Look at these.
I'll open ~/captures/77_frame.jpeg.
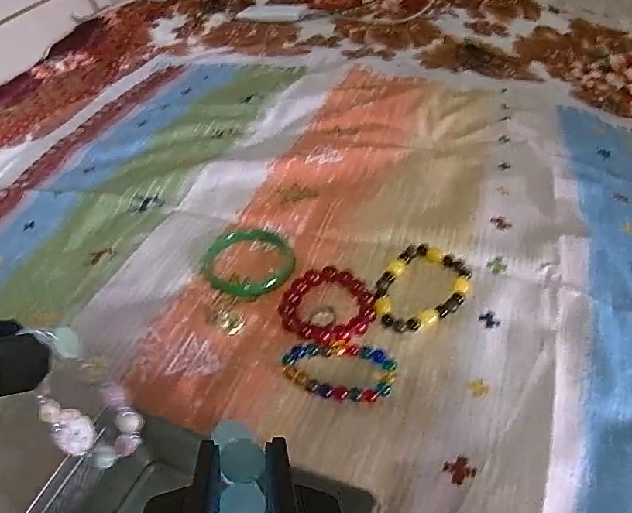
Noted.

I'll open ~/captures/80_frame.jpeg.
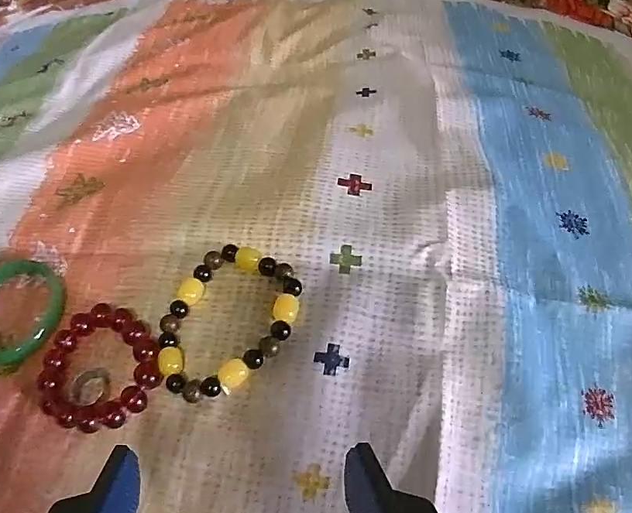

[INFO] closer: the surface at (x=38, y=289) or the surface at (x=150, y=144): The surface at (x=38, y=289)
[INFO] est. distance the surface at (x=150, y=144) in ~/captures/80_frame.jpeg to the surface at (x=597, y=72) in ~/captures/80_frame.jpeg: 0.432 m
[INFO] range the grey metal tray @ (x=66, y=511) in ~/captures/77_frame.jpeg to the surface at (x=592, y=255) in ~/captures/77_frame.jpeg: 0.425 m
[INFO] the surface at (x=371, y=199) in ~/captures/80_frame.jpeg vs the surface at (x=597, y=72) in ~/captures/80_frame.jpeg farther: The surface at (x=597, y=72) in ~/captures/80_frame.jpeg
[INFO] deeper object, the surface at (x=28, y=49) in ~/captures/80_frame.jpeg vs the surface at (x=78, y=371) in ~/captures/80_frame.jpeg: The surface at (x=28, y=49) in ~/captures/80_frame.jpeg
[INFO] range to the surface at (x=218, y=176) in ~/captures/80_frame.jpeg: 0.300 m
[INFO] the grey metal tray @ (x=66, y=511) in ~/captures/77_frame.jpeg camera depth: 0.179 m
